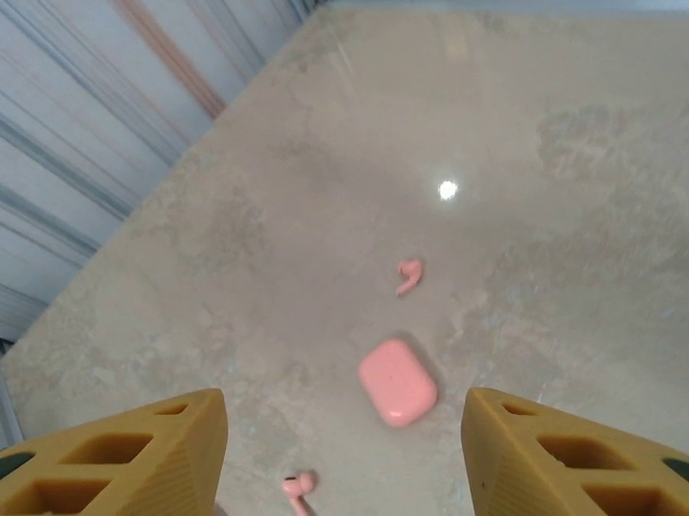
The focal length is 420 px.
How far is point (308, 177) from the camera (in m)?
0.481
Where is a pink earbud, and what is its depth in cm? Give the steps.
Location: (412, 269)
Edge pixels: (408, 290), (411, 260)
Size in pixels = sqrt((411 - 408)^2 + (290 - 260)^2) = 30 px
True size ≈ 2.5 cm
Depth = focal length * true size / size in pixels = 420 * 2.5 / 30 = 35.0 cm
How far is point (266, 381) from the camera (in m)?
0.370
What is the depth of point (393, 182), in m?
0.423
